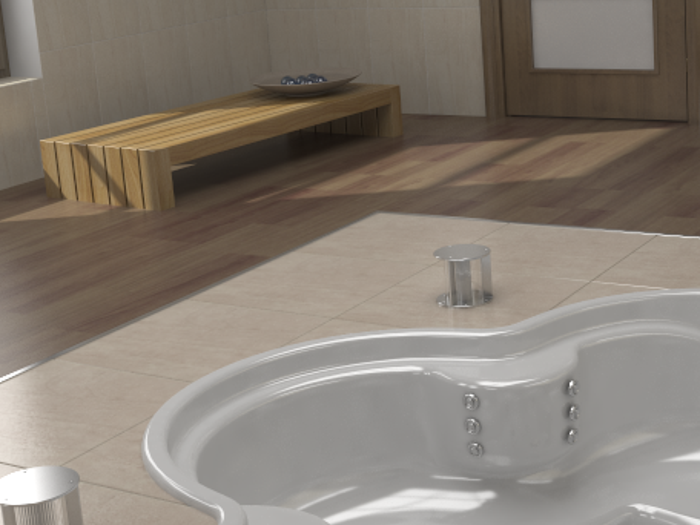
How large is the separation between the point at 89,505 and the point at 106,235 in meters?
2.10

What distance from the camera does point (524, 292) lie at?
3608 mm

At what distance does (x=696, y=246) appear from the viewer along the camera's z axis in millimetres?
3893

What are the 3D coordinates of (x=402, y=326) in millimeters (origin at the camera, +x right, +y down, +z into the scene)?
(134, 159, 3426)

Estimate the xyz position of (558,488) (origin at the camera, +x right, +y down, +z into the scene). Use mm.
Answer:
(502, 545, 3293)

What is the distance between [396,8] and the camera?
6.32 meters

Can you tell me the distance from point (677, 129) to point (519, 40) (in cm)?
88

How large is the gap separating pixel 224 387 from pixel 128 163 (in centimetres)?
195

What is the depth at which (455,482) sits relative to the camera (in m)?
3.31

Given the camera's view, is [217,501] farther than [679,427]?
No

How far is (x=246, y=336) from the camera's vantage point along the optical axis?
345 centimetres

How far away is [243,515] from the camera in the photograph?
2.45 meters

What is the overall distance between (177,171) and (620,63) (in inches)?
76.7

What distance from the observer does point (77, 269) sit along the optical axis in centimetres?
420

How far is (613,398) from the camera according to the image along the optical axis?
135 inches

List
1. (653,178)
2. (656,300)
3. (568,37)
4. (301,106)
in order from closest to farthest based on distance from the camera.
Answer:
1. (656,300)
2. (653,178)
3. (301,106)
4. (568,37)

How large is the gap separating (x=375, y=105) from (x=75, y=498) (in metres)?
3.60

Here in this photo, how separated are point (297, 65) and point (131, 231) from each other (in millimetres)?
2325

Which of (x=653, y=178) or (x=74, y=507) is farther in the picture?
(x=653, y=178)

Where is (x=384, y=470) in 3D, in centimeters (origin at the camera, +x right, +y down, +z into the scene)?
(9, 50, 334)

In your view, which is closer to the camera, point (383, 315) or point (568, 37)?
point (383, 315)

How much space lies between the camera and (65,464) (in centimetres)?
278

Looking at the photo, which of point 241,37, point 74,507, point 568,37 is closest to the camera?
point 74,507
